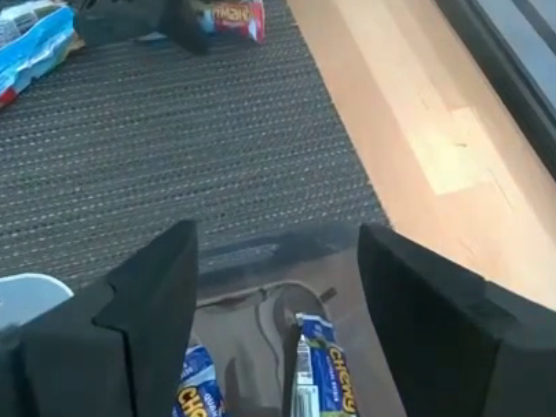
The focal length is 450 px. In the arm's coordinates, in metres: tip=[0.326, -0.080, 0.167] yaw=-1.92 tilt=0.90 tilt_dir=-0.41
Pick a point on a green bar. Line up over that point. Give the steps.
Green bar: at (321, 376)
Spot straight below the gripper: (229, 364)
Gap right in the picture ≈ 0.047 m
Gap up in the picture ≈ -0.009 m
Picture right, in the arm's axes = (cos(yaw), sin(yaw)) = (cos(-1.92), sin(-1.92)) = (-0.342, -0.940)
Picture up, in the arm's axes = (-sin(yaw), cos(yaw)) = (0.940, -0.342)
Move = gap right * picture right + gap up * picture up = 0.047 * (-0.342, -0.940) + (-0.009) * (0.940, -0.342) = (-0.025, -0.041) m
Goal = tip + move = (0.326, -0.080) + (-0.025, -0.041) = (0.301, -0.121) m
Length of the move = sqrt((-0.025)^2 + (-0.041)^2) = 0.048 m
Lined up already (within 0.02 m)? 0.048 >= 0.02, so no
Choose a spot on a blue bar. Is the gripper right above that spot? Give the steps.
Blue bar: at (198, 402)
Spot straight below the gripper: (229, 364)
Gap right in the picture ≈ -0.016 m
Gap up in the picture ≈ -0.022 m
Picture right, in the arm's axes = (cos(yaw), sin(yaw)) = (cos(-1.92), sin(-1.92)) = (-0.342, -0.940)
Picture up, in the arm's axes = (-sin(yaw), cos(yaw)) = (0.940, -0.342)
Move = gap right * picture right + gap up * picture up = -0.016 * (-0.342, -0.940) + (-0.022) * (0.940, -0.342) = (-0.015, 0.023) m
Goal = tip + move = (0.326, -0.080) + (-0.015, 0.023) = (0.311, -0.057) m
Length of the move = sqrt((-0.015)^2 + 0.023^2) = 0.027 m
Lined up (within 0.02 m)? 0.027 >= 0.02, so no
